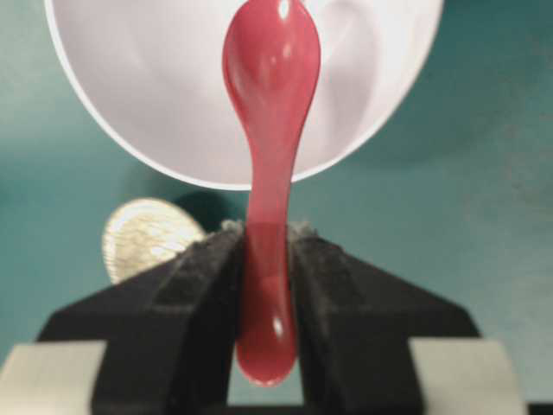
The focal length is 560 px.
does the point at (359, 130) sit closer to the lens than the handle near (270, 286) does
no
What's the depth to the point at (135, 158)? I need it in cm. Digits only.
31.2
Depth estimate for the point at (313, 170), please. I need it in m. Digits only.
0.218
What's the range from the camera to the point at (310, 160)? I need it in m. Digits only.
0.225
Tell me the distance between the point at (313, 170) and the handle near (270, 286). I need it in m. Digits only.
0.076
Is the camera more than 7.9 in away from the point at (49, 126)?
yes
